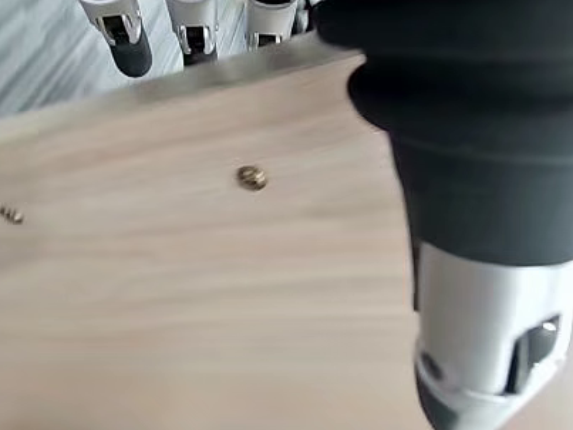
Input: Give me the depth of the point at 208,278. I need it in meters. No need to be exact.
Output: 0.20 m
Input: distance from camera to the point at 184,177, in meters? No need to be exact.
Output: 0.15 m
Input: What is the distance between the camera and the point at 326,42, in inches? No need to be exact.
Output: 3 in
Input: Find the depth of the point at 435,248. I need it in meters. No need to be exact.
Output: 0.07 m
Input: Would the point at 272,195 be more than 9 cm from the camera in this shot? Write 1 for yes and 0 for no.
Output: 1
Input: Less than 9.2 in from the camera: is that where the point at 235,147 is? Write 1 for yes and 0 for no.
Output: 1
